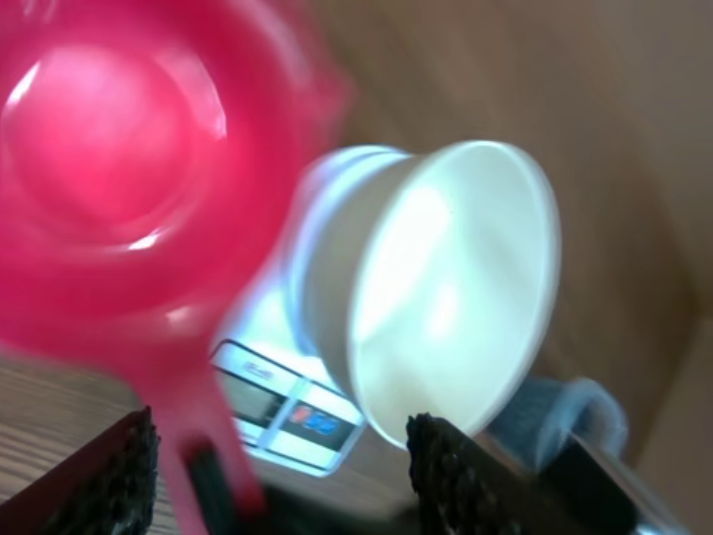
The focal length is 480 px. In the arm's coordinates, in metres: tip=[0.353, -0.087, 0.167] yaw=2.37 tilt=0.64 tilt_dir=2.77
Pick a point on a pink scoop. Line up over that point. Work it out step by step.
Pink scoop: pixel (66, 140)
Spot straight below the gripper: (107, 284)
Error right in the picture ≈ -0.010 m
Error up in the picture ≈ 0.061 m
Picture right, in the arm's axes = (cos(yaw), sin(yaw)) = (cos(2.37), sin(2.37)) = (-0.717, 0.697)
Picture up, in the arm's axes = (-sin(yaw), cos(yaw)) = (-0.697, -0.717)
Move = error right · picture right + error up · picture up = -0.010 · (-0.717, 0.697) + 0.061 · (-0.697, -0.717) = (-0.035, -0.051) m
New position = tip + move = (0.353, -0.087) + (-0.035, -0.051) = (0.318, -0.138) m
Length of the move = √((-0.035)² + (-0.051)²) = 0.062 m
Lined up before moving (within 0.02 m)? 0.062 ≥ 0.02, so no
